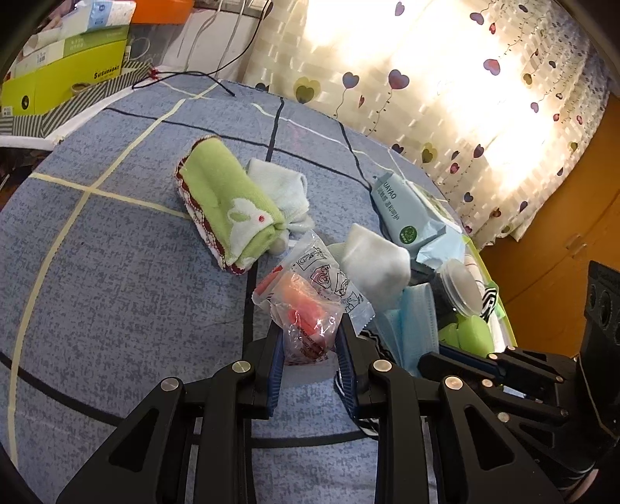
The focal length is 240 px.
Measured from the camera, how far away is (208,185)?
159mm

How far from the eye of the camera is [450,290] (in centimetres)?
20.1

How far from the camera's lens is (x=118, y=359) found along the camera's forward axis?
3.72 inches

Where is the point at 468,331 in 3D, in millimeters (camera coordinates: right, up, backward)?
(147, -66, -176)

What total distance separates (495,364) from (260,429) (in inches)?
5.98

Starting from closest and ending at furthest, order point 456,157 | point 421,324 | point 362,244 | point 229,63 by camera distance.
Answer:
1. point 421,324
2. point 362,244
3. point 229,63
4. point 456,157

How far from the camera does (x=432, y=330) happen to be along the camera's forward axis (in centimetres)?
13.5

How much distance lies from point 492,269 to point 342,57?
1114mm

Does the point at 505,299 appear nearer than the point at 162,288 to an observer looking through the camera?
No

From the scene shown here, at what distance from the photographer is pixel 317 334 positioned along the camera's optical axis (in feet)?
0.34

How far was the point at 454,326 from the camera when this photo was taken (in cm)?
19.6

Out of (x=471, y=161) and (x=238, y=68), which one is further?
(x=471, y=161)

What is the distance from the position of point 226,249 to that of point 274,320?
6.8 centimetres

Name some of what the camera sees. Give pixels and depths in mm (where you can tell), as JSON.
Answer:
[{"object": "rolled green towel", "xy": [229, 209], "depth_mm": 147}, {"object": "clear plastic packet", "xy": [310, 306]}, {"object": "blue checked bedspread", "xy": [116, 279], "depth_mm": 119}, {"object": "pale bundled sock", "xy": [281, 190], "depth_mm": 179}]

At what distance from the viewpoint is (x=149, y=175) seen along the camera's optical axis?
178 millimetres

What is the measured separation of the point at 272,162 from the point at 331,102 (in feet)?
1.27

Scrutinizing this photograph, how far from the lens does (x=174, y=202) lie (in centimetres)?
17.5

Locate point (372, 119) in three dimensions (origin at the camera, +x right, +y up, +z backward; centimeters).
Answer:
(19.9, 43.6, -62.9)
